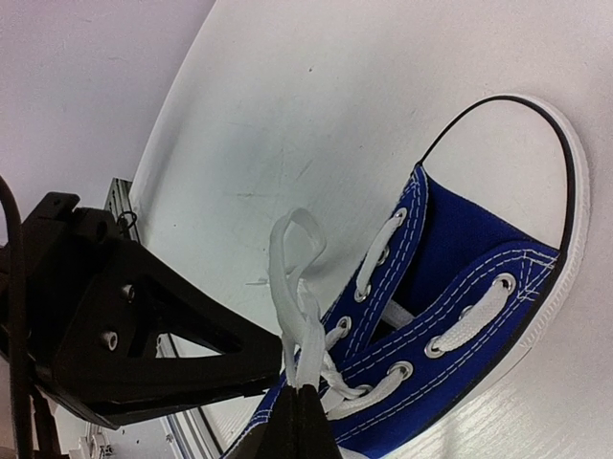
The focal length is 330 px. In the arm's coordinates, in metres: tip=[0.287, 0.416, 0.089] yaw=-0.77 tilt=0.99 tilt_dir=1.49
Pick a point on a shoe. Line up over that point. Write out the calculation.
Shoe: at (463, 279)
Going straight down, the gripper lands at: (360, 378)
Error right in the image ≈ 0.037 m
Error up in the image ≈ 0.035 m
Image right, in the arm's axes = (cos(yaw), sin(yaw)) = (cos(-0.77), sin(-0.77)) = (0.718, -0.696)
Image up, in the arm's axes = (-sin(yaw), cos(yaw)) = (0.696, 0.718)
Move = error right × image right + error up × image up = 0.037 × (0.718, -0.696) + 0.035 × (0.696, 0.718) = (0.051, -0.001) m
Target = tip + move = (0.287, 0.416) + (0.051, -0.001) = (0.338, 0.415) m
Length of the move = √(0.051² + (-0.001)²) = 0.051 m
Lined up already (within 0.02 m)? 0.051 ≥ 0.02, so no
